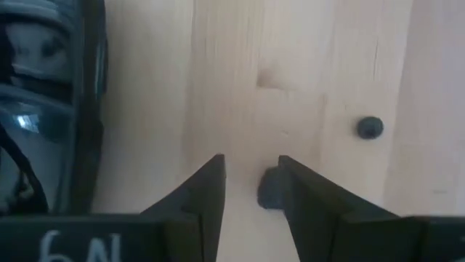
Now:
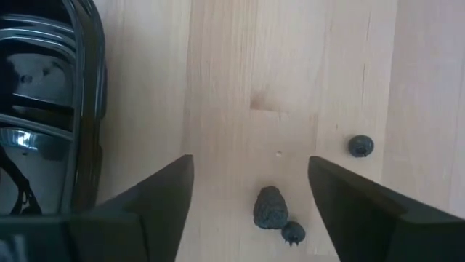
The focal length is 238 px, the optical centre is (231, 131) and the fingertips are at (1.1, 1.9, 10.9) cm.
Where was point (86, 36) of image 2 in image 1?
[85, 5]
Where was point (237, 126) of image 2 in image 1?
[242, 105]
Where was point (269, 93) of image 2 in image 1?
[277, 70]
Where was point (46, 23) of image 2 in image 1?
out of view
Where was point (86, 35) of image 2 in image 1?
[86, 4]
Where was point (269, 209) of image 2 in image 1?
[273, 189]
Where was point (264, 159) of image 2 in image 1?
[270, 138]
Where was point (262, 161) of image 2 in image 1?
[267, 141]
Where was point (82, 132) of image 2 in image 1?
[82, 108]
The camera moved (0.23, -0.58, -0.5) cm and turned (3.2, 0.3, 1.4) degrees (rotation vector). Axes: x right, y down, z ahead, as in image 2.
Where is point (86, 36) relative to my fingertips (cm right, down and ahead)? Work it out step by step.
Same point in image 1: (85, 5)
Lens distortion: small, but the parallax is too slight for a reliable depth
Depth by eye ≈ 12.6 cm
Right of the camera = (x - centre x) * depth / focal length = (86 - 231) * 12.6 / 238 = -7.7 cm
Down from the camera = (y - centre y) * depth / focal length = (36 - 131) * 12.6 / 238 = -5.0 cm
Offset = (right, down, depth) - fingertips = (-7.7, -5.0, 12.6) - (1.1, 1.9, 10.9) = (-8.8, -6.9, 1.7) cm
Between the fingers? no
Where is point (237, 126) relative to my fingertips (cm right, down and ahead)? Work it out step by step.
Same point in image 1: (242, 105)
Lens distortion: small
With the camera's turn undone = (242, 105) rotated by (-3.2, -0.3, -1.4) degrees = (240, 118)
Shift in y = 118 - 126 = -8 px, too small to triangulate
Depth by eye ≈ 16.5 cm
Right of the camera = (x - centre x) * depth / focal length = (237 - 231) * 16.5 / 238 = 0.4 cm
Down from the camera = (y - centre y) * depth / focal length = (126 - 131) * 16.5 / 238 = -0.3 cm
Offset = (right, down, depth) - fingertips = (0.4, -0.3, 16.5) - (1.1, 1.9, 10.9) = (-0.7, -2.2, 5.6) cm
Between the fingers? no
